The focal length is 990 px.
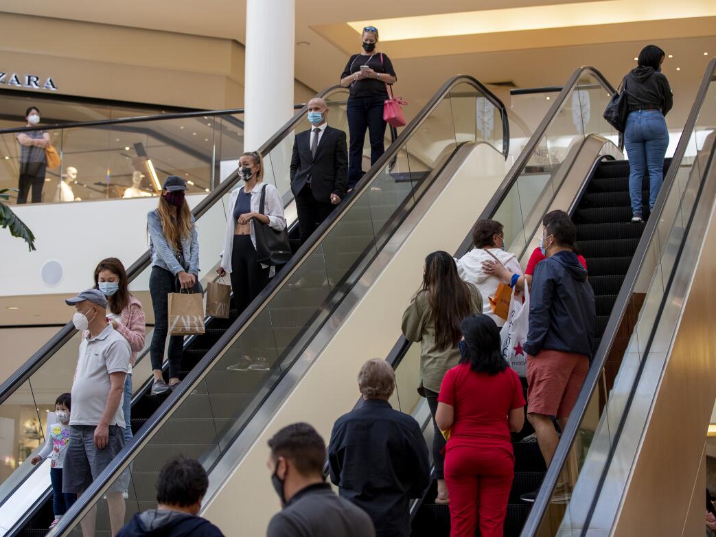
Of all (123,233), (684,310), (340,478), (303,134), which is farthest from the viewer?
(123,233)

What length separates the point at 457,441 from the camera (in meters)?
4.67

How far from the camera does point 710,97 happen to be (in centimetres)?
968

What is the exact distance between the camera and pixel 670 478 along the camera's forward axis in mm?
6626

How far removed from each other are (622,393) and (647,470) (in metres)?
0.65

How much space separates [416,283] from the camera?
845 centimetres

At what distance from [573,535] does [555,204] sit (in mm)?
5028

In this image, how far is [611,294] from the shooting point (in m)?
7.78

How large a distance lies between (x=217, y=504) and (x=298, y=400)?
106 cm

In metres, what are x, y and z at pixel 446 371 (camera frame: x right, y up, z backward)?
(0.49, -0.57, -5.46)

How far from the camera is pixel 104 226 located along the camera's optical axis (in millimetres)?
12350

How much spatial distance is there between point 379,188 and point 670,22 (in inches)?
458

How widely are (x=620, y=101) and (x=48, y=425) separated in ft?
18.0

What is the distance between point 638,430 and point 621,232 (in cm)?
314

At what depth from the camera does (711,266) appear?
27.5 feet

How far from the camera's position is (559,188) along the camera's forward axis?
958 cm

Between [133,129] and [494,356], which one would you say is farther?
[133,129]

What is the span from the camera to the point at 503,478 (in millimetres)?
4662

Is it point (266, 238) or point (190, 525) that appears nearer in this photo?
point (190, 525)

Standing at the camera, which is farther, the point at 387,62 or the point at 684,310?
the point at 387,62

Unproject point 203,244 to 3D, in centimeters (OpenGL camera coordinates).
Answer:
(-135, 21, -862)

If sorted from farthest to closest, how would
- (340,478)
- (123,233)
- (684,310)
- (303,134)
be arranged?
(123,233), (303,134), (684,310), (340,478)

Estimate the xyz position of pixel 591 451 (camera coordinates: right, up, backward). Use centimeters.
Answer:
(120, -94, -511)
